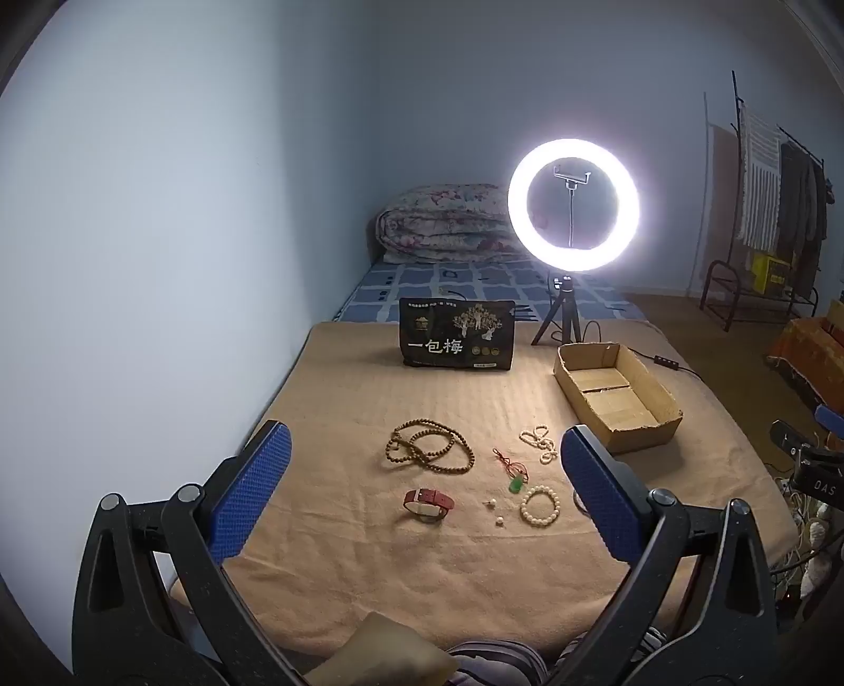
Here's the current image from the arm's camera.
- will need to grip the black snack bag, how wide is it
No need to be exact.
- approx. 0.14 metres
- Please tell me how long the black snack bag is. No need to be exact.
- approx. 0.23 metres
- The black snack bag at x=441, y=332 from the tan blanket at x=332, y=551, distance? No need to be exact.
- approx. 0.46 metres
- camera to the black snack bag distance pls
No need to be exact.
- approx. 0.66 metres
